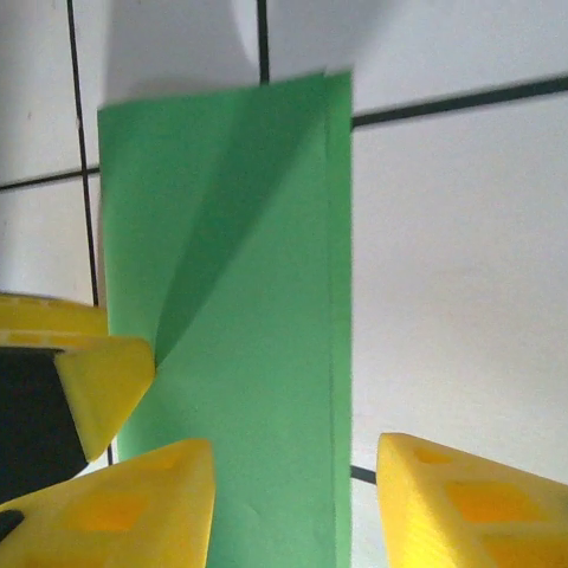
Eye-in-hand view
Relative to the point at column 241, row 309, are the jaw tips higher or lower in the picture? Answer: The jaw tips are lower in the picture.
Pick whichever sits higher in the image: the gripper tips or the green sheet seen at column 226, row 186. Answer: The green sheet seen at column 226, row 186 is higher in the image.
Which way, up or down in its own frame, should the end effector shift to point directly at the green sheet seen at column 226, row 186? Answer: You'd move up.
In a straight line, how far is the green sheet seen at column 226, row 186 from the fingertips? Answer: The green sheet seen at column 226, row 186 is 9.1 cm away.
